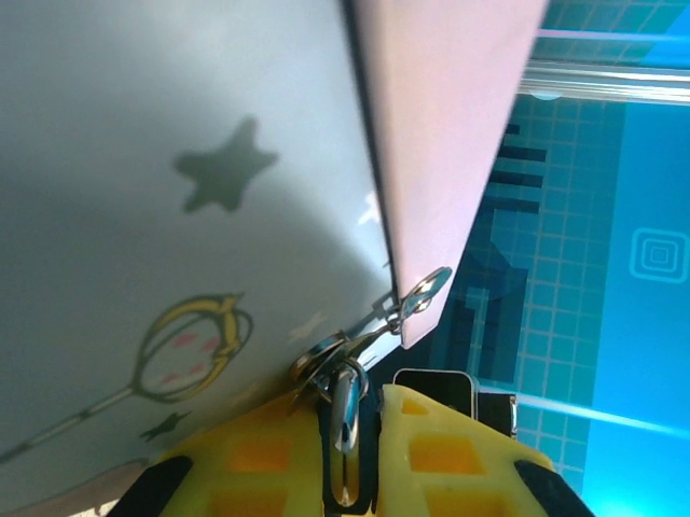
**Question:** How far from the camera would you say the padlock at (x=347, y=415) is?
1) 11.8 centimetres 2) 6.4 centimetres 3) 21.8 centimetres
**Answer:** 2

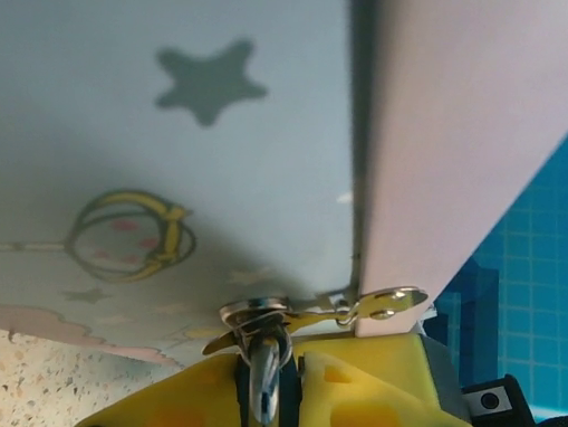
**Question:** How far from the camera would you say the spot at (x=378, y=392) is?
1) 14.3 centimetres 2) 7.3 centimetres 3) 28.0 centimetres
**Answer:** 2

